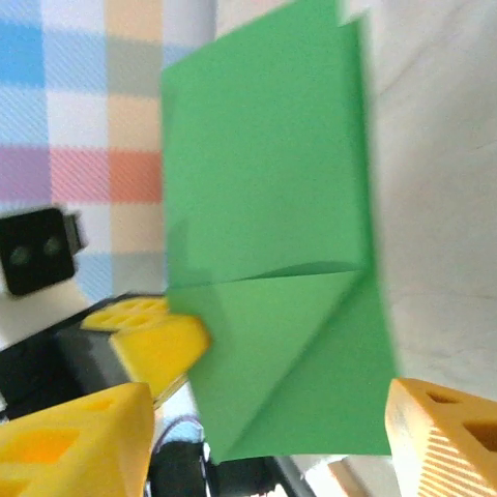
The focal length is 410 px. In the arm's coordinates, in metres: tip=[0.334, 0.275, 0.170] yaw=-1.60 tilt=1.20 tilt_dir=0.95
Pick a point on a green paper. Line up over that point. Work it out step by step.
Green paper: at (270, 227)
Going straight down, the gripper lands: right of the picture
Offset right in the picture ≈ -0.064 m
Offset up in the picture ≈ 0.050 m
Picture right, in the arm's axes = (cos(yaw), sin(yaw)) = (cos(-1.60), sin(-1.60)) = (-0.029, -1.000)
Picture up, in the arm's axes = (-sin(yaw), cos(yaw)) = (1.000, -0.029)
Move = offset right · picture right + offset up · picture up = -0.064 · (-0.029, -1.000) + 0.050 · (1.000, -0.029) = (0.052, 0.063) m
Goal = tip + move = (0.334, 0.275) + (0.052, 0.063) = (0.386, 0.338) m
Length of the move = √(0.052² + 0.063²) = 0.082 m
Lined up before the move (within 0.02 m)? 0.082 ≥ 0.02, so no
